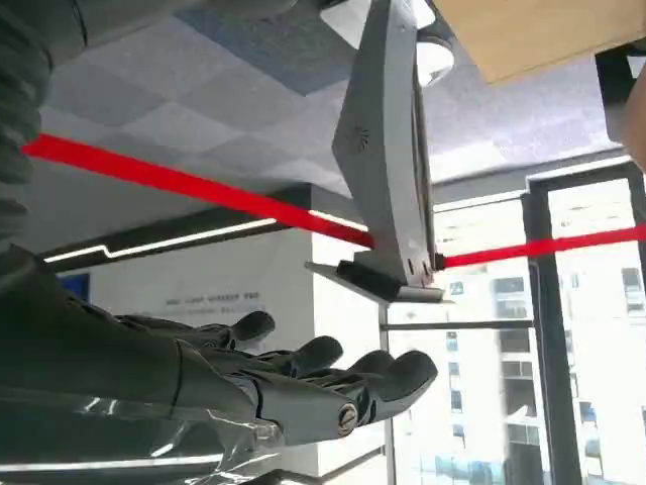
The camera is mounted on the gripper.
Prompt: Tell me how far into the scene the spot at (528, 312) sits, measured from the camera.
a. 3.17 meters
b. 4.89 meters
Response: a

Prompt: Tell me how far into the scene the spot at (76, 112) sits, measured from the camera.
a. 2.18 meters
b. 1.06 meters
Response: a

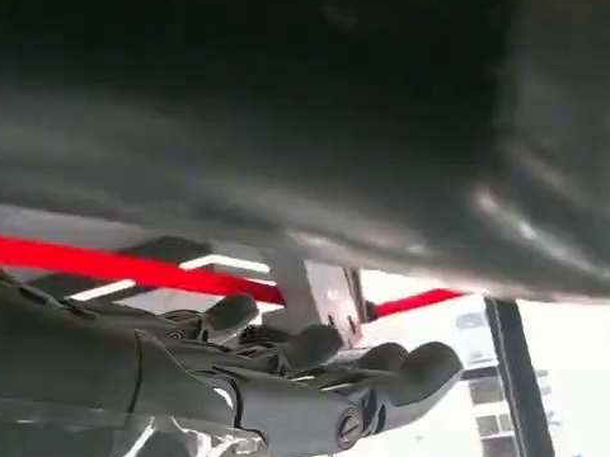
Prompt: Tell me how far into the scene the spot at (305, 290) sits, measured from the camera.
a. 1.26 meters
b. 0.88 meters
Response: a

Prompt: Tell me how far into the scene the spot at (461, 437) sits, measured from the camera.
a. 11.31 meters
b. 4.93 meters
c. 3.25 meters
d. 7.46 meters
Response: c

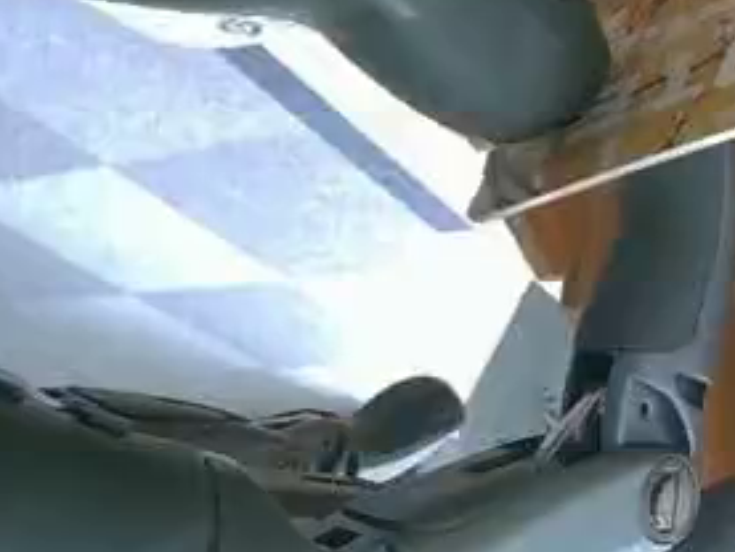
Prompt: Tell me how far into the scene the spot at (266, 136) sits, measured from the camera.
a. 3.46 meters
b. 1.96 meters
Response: b

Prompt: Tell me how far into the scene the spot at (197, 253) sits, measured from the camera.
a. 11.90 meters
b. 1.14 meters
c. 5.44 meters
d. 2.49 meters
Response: d

